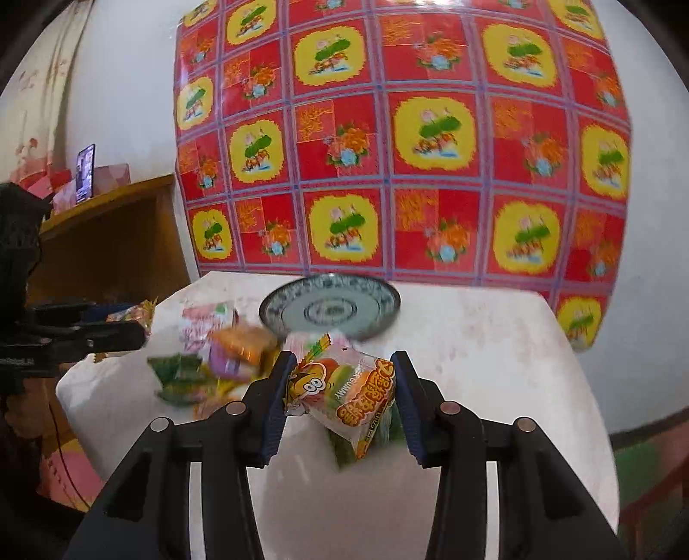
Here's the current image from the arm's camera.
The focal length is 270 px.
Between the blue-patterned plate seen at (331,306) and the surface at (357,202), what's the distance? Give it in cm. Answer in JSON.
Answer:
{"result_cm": 16.4}
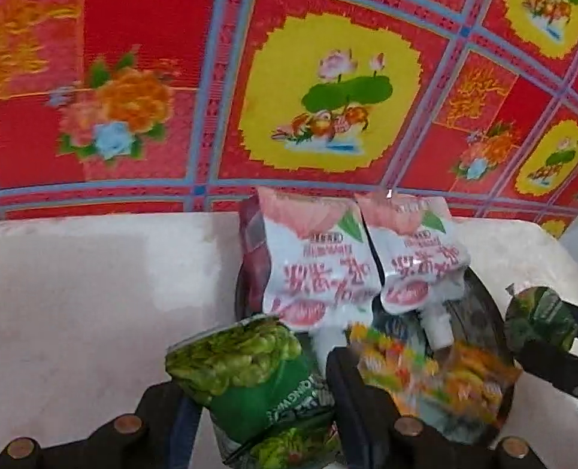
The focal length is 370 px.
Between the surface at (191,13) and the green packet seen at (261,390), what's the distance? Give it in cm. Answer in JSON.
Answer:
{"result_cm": 16.5}
